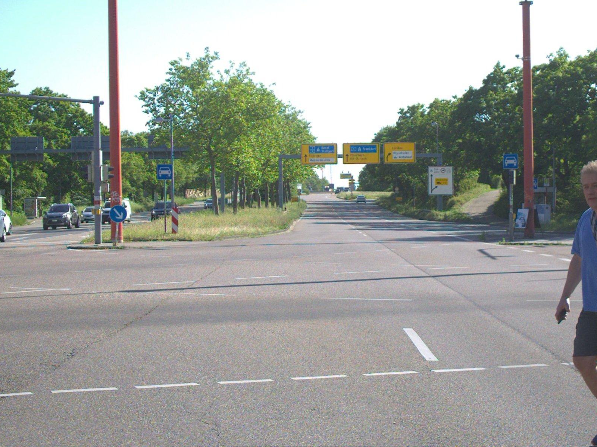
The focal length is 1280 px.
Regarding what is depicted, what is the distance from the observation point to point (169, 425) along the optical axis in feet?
29.9

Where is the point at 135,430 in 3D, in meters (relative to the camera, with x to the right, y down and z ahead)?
(-1.13, 1.43, 8.86)

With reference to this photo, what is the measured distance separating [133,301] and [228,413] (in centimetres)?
1016

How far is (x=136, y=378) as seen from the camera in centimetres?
1138

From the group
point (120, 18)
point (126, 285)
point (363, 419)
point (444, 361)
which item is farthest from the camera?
point (120, 18)

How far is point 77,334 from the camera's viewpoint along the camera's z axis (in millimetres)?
14861

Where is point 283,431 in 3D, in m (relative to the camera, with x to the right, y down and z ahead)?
(-0.11, 1.43, 8.87)

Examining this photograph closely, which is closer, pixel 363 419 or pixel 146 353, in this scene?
pixel 363 419

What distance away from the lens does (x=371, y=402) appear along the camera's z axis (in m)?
10.1

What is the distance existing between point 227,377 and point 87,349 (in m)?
2.40

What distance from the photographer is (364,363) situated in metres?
12.5

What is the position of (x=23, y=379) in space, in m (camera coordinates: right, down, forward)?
(-2.46, 1.38, 11.44)

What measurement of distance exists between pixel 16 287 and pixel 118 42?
26.3 metres

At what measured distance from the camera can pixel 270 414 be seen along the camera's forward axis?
31.4ft

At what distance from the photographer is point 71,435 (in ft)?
28.8

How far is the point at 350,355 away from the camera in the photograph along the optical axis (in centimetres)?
1300

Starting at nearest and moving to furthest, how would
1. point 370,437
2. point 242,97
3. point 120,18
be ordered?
point 370,437
point 120,18
point 242,97

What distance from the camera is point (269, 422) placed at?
921 centimetres

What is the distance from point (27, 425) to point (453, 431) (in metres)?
3.00

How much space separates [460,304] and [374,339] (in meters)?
4.95

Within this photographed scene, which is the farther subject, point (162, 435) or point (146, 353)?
point (146, 353)

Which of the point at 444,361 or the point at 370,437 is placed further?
the point at 444,361

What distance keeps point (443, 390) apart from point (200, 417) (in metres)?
2.34
